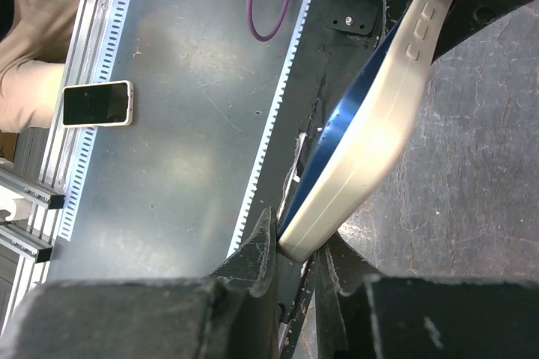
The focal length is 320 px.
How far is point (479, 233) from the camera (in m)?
0.409
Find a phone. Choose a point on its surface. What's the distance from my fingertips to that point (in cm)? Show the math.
Where the fingertips would meet: pixel (298, 218), depth ≈ 14.9 cm
Phone: pixel (98, 102), depth ≈ 59.5 cm
Forward = object depth − fingertip depth = 59.5 − 14.9 = 44.6 cm
Right of the fingertips ≈ -37.9 cm
Down from the fingertips ≈ -16.2 cm
Straight-line distance = √(forward² + right² + down²) = √(44.6² + (-37.9)² + (-16.2)²) = 60.7 cm
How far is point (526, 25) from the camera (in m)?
0.394
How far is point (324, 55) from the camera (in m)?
0.472
